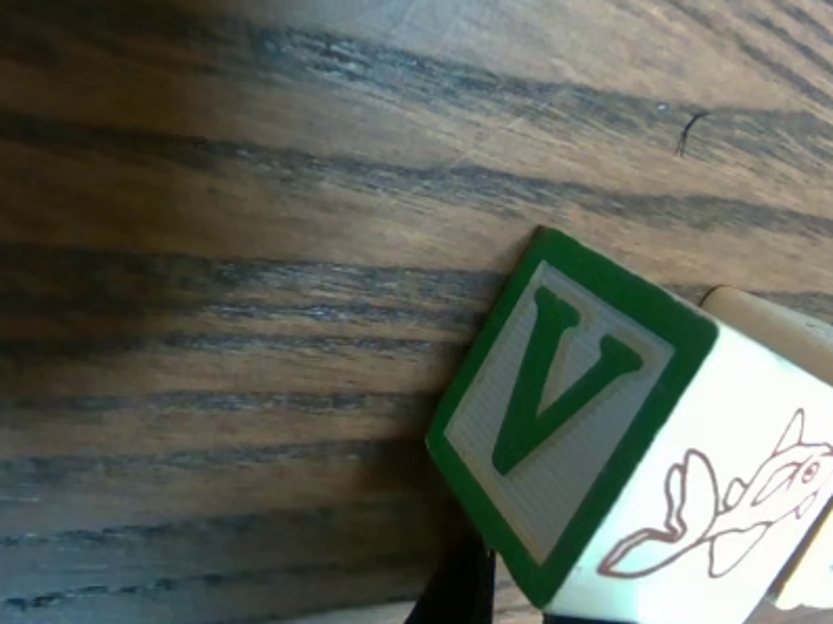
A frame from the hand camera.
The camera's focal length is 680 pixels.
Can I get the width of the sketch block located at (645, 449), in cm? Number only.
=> 2.9
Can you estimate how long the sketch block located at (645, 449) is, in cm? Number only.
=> 4.1
